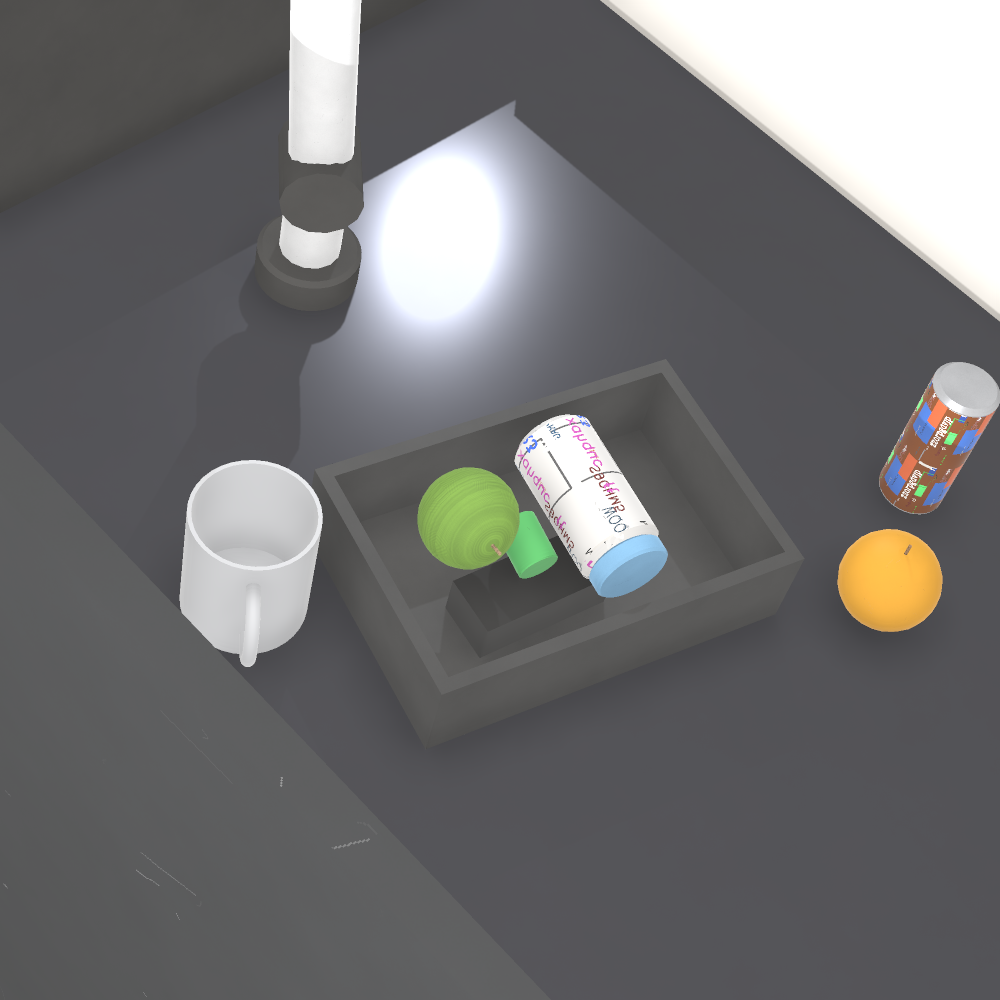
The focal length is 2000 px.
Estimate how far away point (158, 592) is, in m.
0.74
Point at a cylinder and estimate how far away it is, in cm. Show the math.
Position in the image: (531, 547)
Edge pixels: (508, 554), (545, 534)
Size in the image = √((545 − 508)² + (554 − 534)²) = 42 px
Real size ≈ 3.0 cm
Depth = focal length × real size / size in the image = 2000 × 3.0 / 42 = 142.9 cm
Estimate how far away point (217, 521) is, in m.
1.42
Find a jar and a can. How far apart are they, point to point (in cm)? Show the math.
Jar: at (590, 505), depth ≈ 141.7 cm
Can: at (939, 437), depth ≈ 151.5 cm
Gap in the image plane ≈ 27.4 cm
Depth gap = 151.5 − 141.7 = 9.8 cm
Total distance = √(gap in the image plane² + depth gap²) = √(27.4² + 9.8²) = 29.1 cm
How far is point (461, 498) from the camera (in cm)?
137.2
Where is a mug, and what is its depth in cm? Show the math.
Position in the image: (255, 534)
Edge pixels: (231, 652), (263, 461)
Size in the image = √((263 − 231)² + (652 − 461)²) = 194 px
Real size ≈ 13.7 cm
Depth = focal length × real size / size in the image = 2000 × 13.7 / 194 = 141.2 cm
